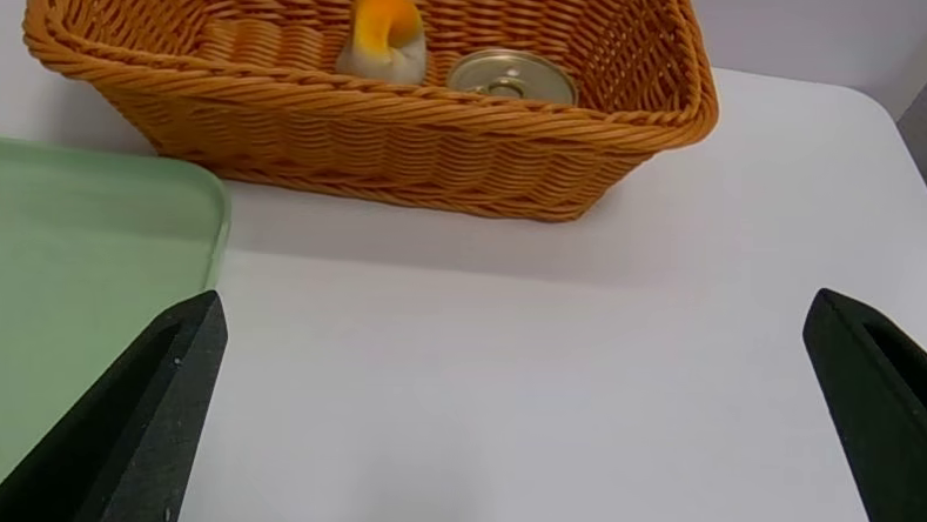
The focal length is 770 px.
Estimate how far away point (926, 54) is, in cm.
51.5
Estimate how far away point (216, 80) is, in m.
0.30
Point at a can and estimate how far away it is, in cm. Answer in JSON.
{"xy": [511, 74], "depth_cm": 39.3}
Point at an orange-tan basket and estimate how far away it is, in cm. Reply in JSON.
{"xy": [187, 9], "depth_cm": 43.0}
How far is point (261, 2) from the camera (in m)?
0.45
